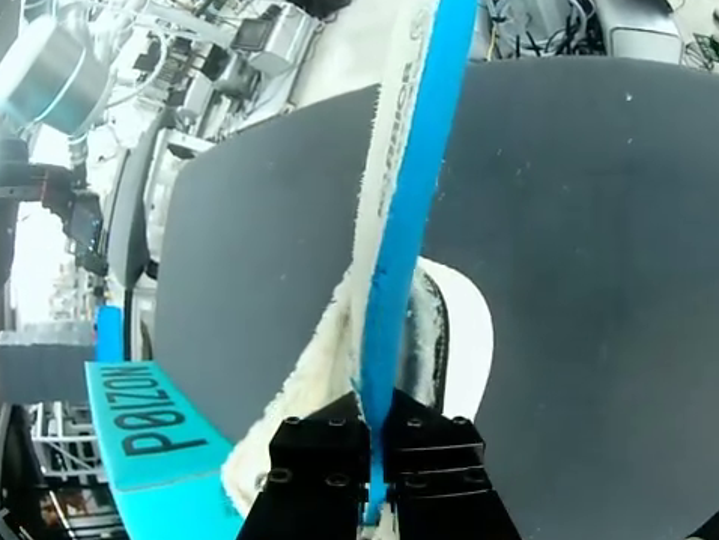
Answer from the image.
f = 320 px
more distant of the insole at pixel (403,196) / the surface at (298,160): the surface at (298,160)
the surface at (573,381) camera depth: 12.0 centimetres
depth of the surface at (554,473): 11.5 centimetres
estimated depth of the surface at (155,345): 52.5 centimetres
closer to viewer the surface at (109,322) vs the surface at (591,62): the surface at (591,62)
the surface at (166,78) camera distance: 267.6 centimetres
